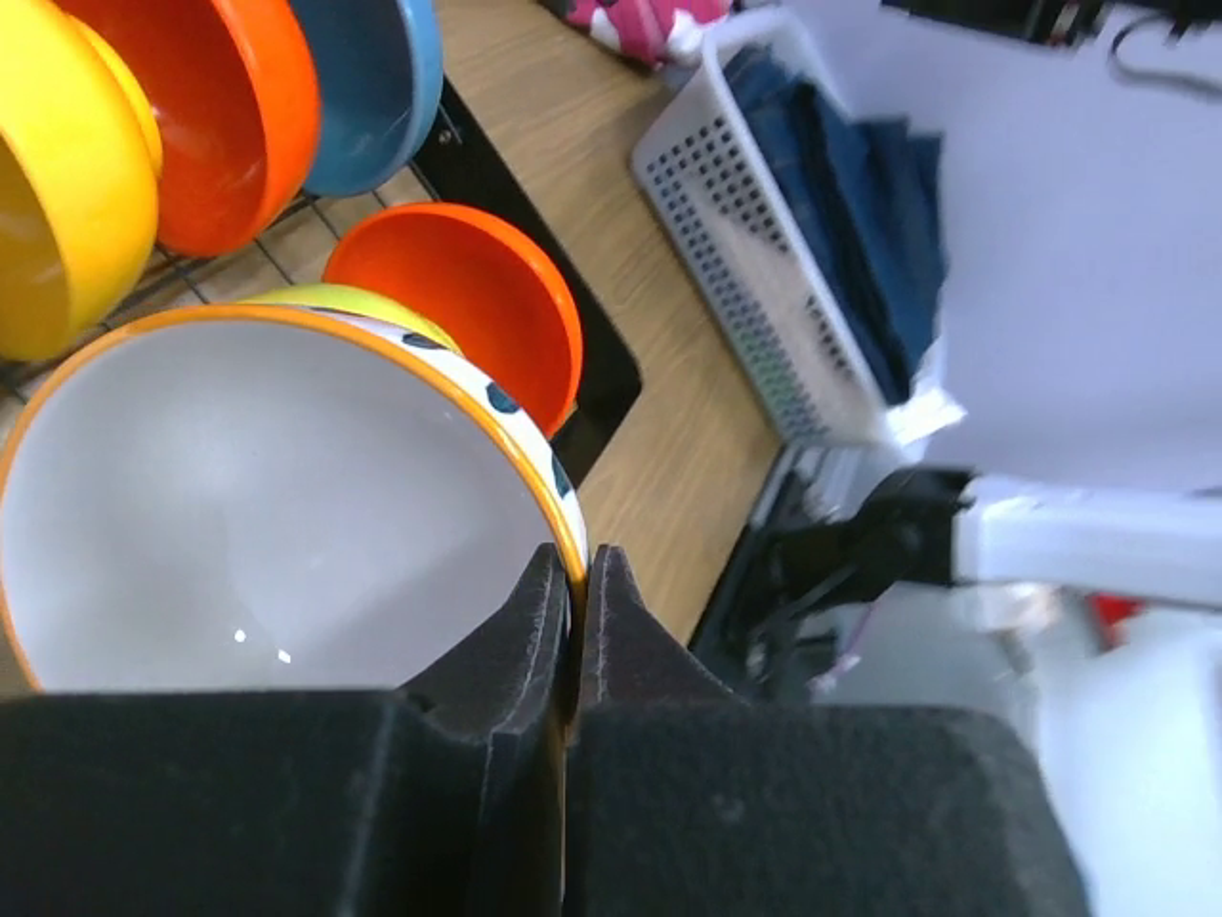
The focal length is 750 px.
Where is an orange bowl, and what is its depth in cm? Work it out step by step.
Location: (451, 262)
Edge pixels: (368, 218), (581, 366)
Size in the image = √((581 - 368)² + (366 - 218)²) = 259 px
True size ≈ 9.8 cm
Depth = focal length · true size / size in the image = 750 · 9.8 / 259 = 28.4 cm
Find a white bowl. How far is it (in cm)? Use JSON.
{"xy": [256, 495], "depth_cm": 15.5}
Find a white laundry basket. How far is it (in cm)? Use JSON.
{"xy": [697, 163], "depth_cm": 52.1}
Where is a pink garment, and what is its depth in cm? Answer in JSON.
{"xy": [655, 33], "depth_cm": 57.6}
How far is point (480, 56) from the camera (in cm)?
47.1
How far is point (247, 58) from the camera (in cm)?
21.0
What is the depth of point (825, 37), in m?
0.652
